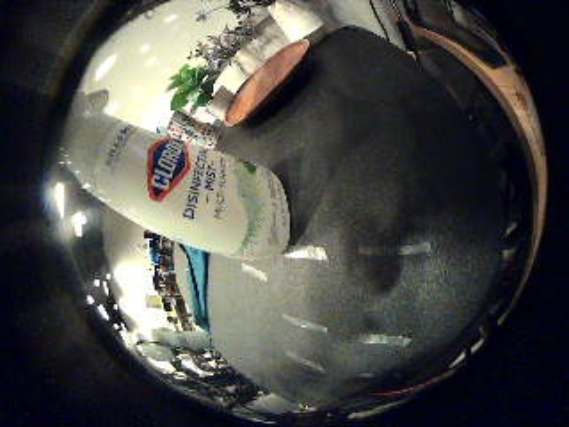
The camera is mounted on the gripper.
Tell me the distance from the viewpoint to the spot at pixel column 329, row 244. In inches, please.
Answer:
4 in
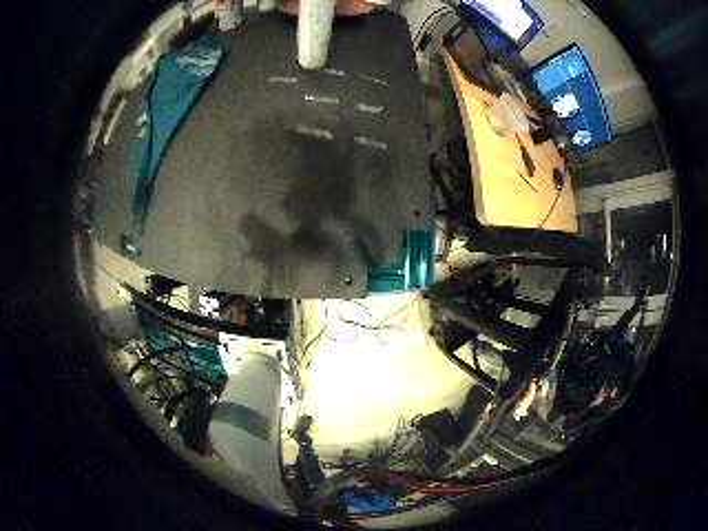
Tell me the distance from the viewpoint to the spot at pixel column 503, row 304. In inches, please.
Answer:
40 in
